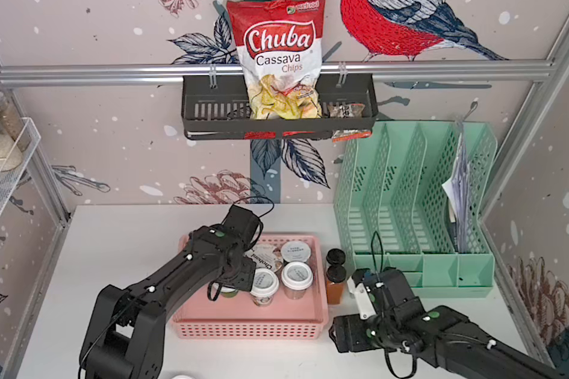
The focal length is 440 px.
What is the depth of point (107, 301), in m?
0.56
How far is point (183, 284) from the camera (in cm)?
61.8
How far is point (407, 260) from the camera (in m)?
1.02
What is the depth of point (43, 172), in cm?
114.0
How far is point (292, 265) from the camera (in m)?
1.01
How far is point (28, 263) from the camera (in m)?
1.15
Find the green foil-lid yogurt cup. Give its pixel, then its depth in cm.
(293, 251), 106.3 cm
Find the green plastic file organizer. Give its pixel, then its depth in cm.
(406, 195), 114.1 cm
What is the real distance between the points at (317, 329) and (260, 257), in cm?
23.2
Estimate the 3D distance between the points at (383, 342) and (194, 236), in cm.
36.1
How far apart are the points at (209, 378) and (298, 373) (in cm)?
19.0
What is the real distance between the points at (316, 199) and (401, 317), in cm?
63.8
